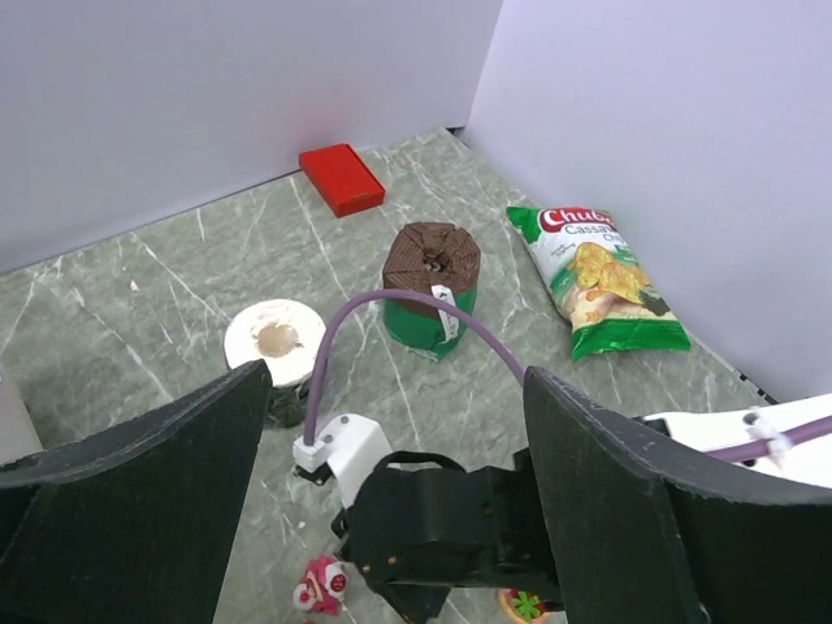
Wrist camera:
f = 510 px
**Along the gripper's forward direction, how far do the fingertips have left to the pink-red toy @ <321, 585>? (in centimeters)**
1.2 cm

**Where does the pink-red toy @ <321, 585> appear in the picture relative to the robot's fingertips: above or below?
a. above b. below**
b.

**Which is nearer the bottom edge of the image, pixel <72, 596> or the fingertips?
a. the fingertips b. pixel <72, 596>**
b.

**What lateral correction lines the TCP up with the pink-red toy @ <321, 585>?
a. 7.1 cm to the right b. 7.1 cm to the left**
b.

